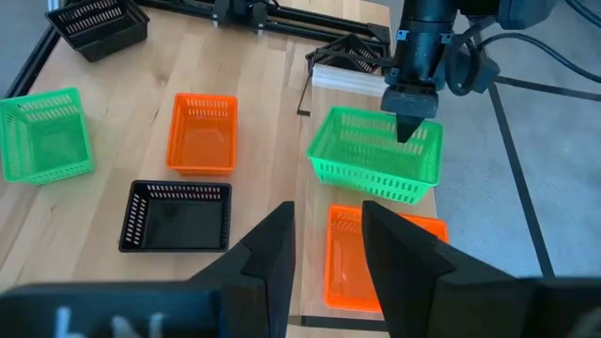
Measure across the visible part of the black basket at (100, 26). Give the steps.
Physical size ≈ 16.2 cm
Opposite edges: (65, 38), (144, 14)
Size in the image = sqrt((144 - 65)^2 + (38 - 14)^2) = 83 px
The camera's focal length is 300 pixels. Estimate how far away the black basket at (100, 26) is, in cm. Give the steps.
Depth = focal length * physical size / size in the image = 300 * 16.2 / 83 = 58.6 cm
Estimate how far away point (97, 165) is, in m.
0.533
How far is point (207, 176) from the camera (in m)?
0.563
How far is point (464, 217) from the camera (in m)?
1.638
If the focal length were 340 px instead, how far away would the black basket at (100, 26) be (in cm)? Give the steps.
Depth = focal length * physical size / size in the image = 340 * 16.2 / 83 = 66.4 cm
